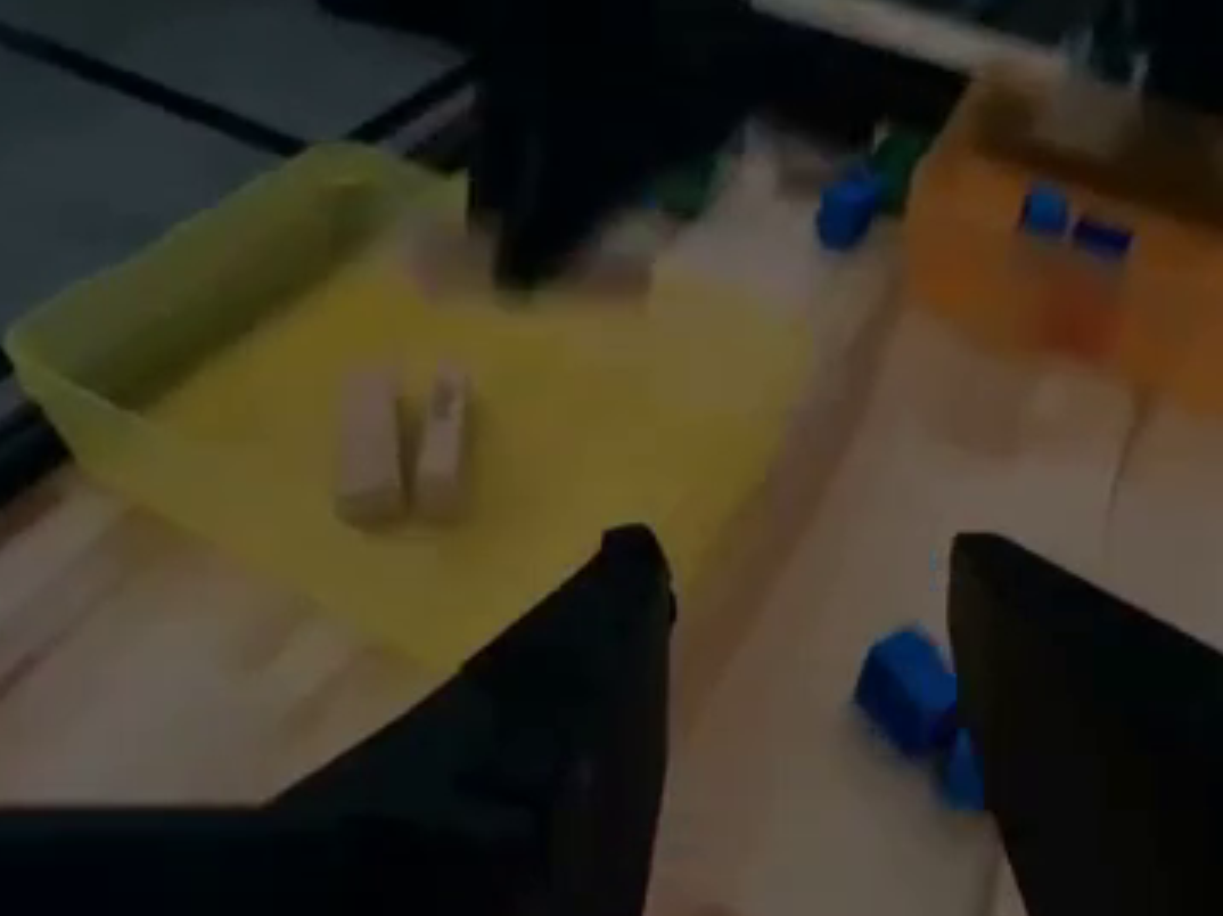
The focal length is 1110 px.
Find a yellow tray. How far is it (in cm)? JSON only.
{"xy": [189, 350], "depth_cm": 48.1}
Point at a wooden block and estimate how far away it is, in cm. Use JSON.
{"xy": [374, 493], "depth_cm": 42.2}
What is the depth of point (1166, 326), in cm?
52.5
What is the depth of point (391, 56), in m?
2.52
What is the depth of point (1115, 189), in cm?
67.8
